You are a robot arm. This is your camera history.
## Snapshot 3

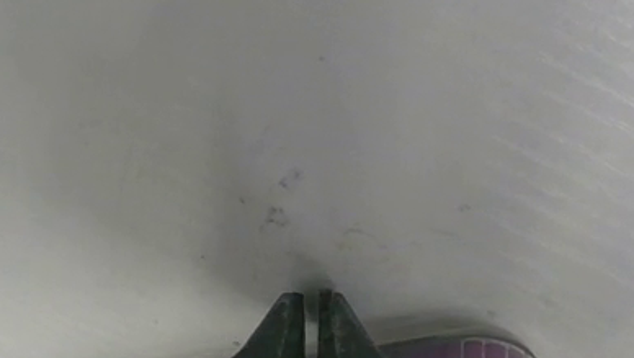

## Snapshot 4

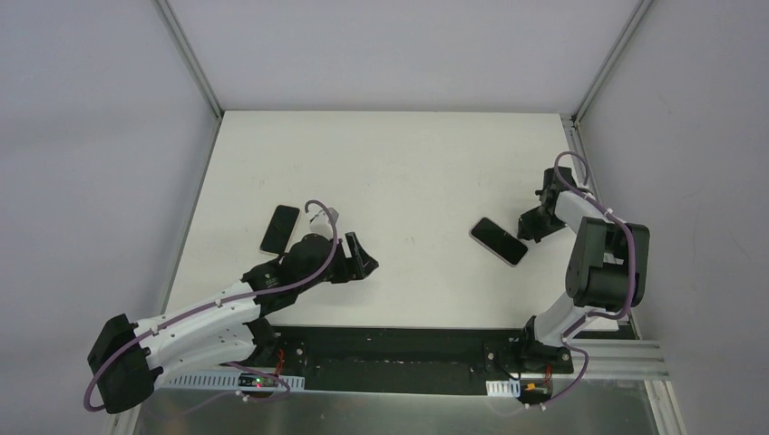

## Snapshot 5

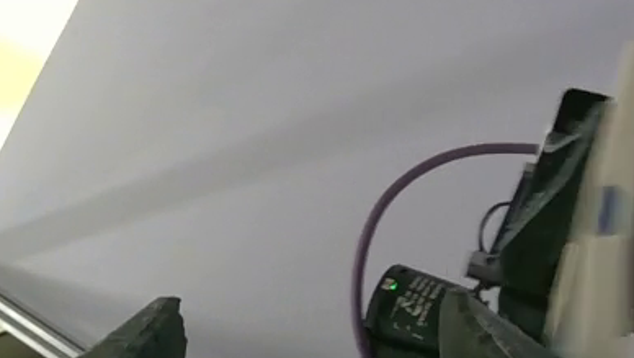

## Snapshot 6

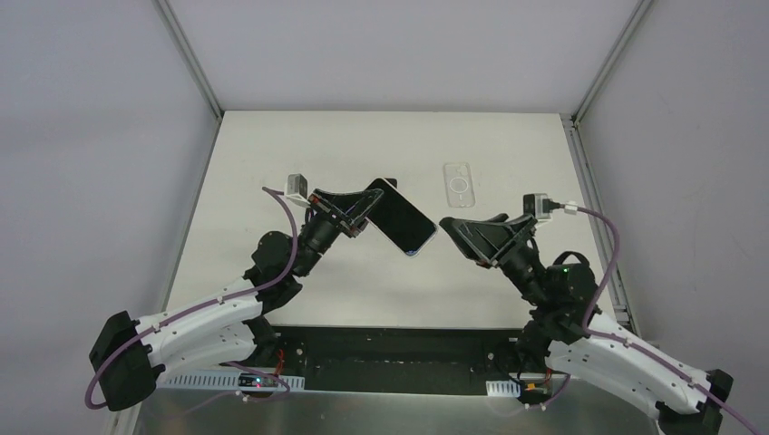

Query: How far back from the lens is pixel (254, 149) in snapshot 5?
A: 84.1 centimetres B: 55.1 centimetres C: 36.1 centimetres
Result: A
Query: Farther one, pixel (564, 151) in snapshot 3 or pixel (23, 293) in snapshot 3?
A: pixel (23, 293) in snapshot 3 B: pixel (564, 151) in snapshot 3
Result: A
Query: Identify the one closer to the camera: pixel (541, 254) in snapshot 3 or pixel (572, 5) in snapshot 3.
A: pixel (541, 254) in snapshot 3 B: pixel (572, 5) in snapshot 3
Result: B
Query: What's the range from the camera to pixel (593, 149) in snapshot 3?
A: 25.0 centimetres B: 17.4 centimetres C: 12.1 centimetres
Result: C
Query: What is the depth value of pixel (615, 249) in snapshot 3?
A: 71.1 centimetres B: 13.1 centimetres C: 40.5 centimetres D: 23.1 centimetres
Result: B
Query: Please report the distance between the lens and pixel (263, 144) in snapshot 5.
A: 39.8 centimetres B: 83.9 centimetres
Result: B
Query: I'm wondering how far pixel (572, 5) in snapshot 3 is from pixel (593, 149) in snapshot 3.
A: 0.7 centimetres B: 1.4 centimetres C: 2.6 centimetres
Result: C
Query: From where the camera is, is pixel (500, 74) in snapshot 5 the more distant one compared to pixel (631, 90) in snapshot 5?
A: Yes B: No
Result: A
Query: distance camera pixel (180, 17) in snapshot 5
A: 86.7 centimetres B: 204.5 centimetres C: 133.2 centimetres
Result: A
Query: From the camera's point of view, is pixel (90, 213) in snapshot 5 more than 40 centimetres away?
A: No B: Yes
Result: B
